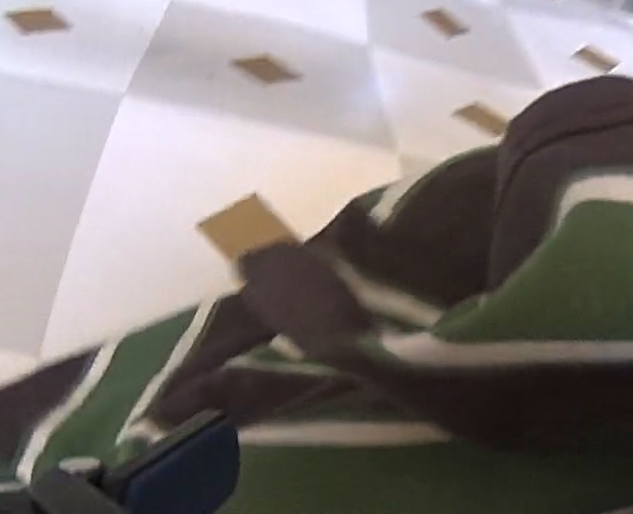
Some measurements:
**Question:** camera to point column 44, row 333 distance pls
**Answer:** approximately 27.5cm

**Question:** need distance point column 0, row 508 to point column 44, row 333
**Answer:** approximately 19.4cm

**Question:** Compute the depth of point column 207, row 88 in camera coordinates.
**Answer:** approximately 43.3cm

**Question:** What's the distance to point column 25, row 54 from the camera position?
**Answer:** approximately 40.9cm

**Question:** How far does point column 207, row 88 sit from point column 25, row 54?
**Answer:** approximately 11.7cm

